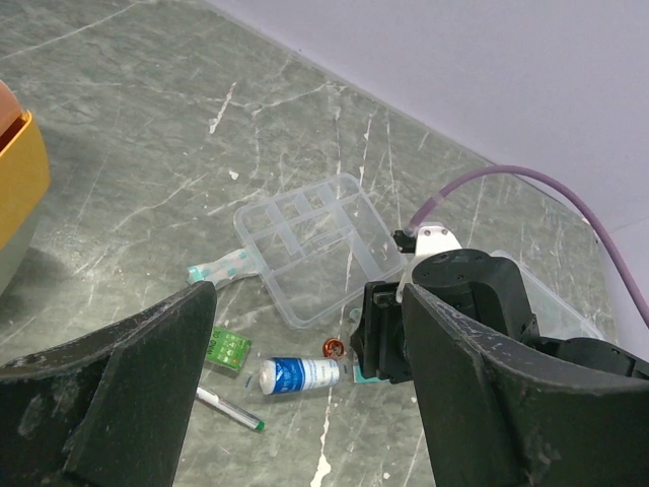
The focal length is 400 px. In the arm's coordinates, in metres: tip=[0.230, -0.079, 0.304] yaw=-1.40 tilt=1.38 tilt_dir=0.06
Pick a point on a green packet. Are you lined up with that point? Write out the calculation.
Green packet: at (228, 347)
Where the gripper would land if lowered straight down: (178, 388)
Gap right in the picture: about 0.038 m
Gap up in the picture: about 0.039 m
Picture right, in the arm's axes = (cos(yaw), sin(yaw)) = (cos(-1.40), sin(-1.40)) = (0.170, -0.985)
Picture up, in the arm's axes = (-sin(yaw), cos(yaw)) = (0.985, 0.170)
Move = gap right * picture right + gap up * picture up = 0.038 * (0.170, -0.985) + 0.039 * (0.985, 0.170) = (0.045, -0.031) m
Goal = tip + move = (0.230, -0.079) + (0.045, -0.031) = (0.275, -0.110) m
Length of the move = sqrt(0.045^2 + (-0.031)^2) = 0.055 m
Lined up (within 0.02 m)? 0.055 >= 0.02, so no
